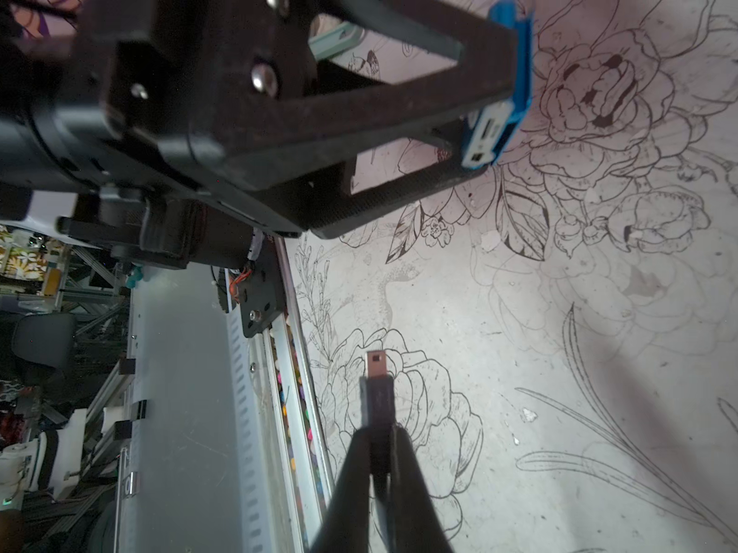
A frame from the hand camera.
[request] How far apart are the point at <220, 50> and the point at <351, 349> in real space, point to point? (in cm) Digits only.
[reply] 19.9
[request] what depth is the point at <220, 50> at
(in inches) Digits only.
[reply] 2.8
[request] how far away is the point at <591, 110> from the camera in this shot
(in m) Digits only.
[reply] 0.152
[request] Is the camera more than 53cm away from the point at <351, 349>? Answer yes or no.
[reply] no
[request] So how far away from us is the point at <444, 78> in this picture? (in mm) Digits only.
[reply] 75
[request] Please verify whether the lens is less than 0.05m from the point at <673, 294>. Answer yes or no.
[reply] no
